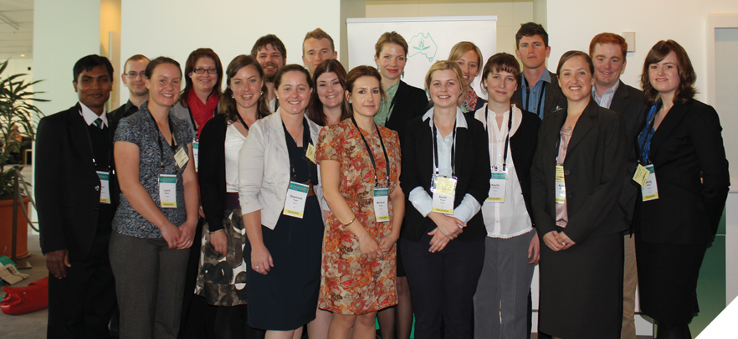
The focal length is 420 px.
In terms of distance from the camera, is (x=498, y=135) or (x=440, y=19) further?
(x=440, y=19)

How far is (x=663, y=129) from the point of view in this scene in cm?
249

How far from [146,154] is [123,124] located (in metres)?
0.19

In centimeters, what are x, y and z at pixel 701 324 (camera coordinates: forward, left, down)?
(342, -269, 125)

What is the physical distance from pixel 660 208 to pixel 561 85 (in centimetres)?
91

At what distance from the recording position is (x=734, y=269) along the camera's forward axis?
3.66 metres

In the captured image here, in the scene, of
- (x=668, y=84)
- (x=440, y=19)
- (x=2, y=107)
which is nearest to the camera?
(x=668, y=84)

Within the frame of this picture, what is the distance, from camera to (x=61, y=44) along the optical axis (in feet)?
20.8

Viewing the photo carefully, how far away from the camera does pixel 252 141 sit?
2.18m

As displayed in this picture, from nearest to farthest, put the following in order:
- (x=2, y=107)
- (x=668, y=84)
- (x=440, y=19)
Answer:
(x=668, y=84)
(x=440, y=19)
(x=2, y=107)

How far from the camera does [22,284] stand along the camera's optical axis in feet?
15.6

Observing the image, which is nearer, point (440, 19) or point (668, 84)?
point (668, 84)

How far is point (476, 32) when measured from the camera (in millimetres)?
4301

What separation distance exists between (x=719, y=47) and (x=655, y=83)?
2130 mm

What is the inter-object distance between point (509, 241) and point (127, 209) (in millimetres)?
2109

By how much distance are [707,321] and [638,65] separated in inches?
89.6

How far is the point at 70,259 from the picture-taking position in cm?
249

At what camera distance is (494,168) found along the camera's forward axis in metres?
2.42

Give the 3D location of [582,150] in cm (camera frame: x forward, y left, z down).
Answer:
(228, -115, -10)

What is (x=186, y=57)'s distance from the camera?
15.2 feet

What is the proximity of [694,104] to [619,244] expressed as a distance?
980 millimetres

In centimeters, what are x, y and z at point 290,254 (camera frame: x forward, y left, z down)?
(214, 40, 43)

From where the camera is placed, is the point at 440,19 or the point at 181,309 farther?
the point at 440,19
